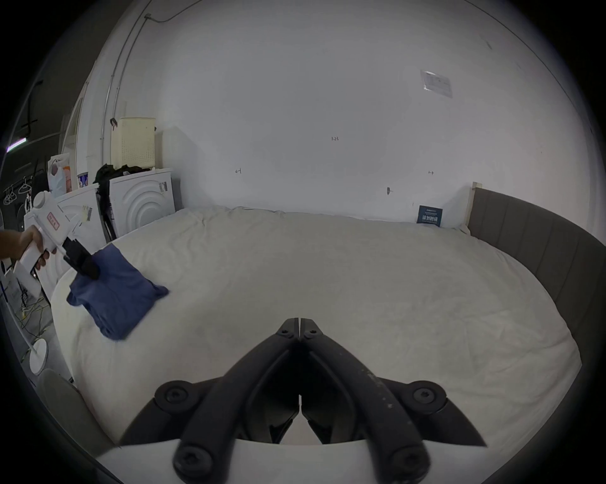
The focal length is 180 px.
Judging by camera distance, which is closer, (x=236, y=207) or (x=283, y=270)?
(x=283, y=270)

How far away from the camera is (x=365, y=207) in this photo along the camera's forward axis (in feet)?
3.428

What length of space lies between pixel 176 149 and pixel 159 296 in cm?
144.8

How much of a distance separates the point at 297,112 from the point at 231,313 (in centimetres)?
110.6

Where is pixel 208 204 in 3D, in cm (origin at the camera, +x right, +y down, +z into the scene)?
(-75.1, -30.5, 127.1)

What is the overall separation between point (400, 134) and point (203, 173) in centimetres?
138.7

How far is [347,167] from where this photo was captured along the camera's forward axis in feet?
3.220

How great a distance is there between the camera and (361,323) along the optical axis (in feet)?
1.000

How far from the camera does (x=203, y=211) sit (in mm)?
1037

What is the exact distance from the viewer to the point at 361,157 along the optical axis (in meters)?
0.941

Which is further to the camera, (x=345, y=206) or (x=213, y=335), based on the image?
(x=345, y=206)

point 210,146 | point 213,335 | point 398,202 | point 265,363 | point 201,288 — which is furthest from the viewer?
point 210,146

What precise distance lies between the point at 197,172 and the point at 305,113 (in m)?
0.933

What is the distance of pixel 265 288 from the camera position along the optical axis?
1.299ft

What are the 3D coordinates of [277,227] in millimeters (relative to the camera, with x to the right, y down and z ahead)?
(-111, -64, 782)

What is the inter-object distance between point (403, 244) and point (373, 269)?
0.275 metres

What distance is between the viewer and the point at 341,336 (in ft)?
0.917

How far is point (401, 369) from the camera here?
208 millimetres

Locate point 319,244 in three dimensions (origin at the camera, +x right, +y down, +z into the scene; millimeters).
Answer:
(56, 8, 620)

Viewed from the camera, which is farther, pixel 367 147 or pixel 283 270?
pixel 367 147

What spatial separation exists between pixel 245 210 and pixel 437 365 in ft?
3.756

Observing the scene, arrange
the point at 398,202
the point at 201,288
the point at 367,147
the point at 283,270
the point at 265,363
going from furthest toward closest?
1. the point at 398,202
2. the point at 367,147
3. the point at 283,270
4. the point at 201,288
5. the point at 265,363

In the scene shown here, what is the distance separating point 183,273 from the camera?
0.416 meters
